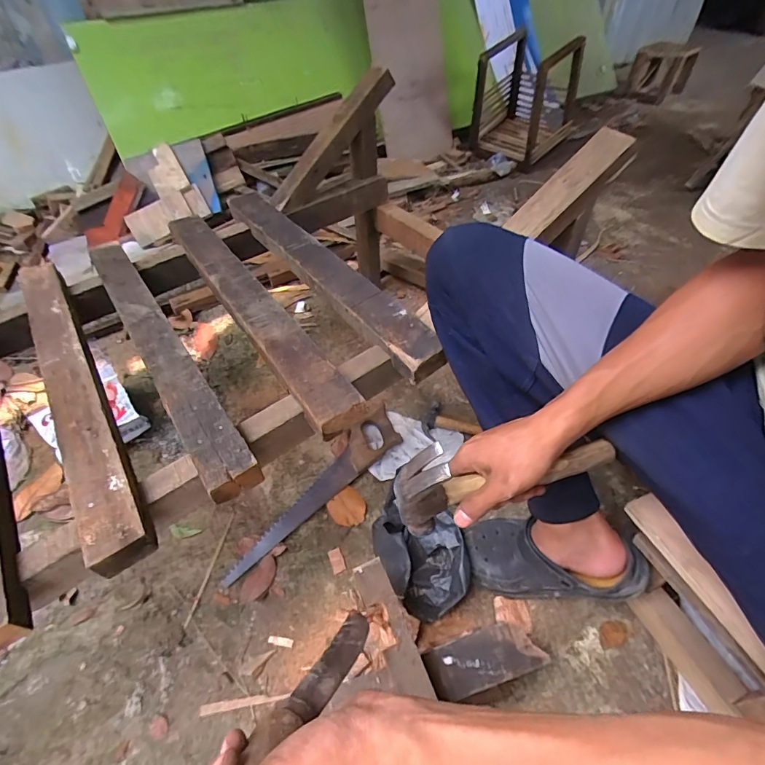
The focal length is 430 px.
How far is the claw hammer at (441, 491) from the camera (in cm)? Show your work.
Edge pixels: (400, 517), (607, 441)
True span across the line of sight ≈ 21.7 cm
Span in the image = √((607 - 400)² + (517 - 441)²) = 221 px
Depth = focal length · true span / span in the image = 430 · 21.7 / 221 = 42.2 cm
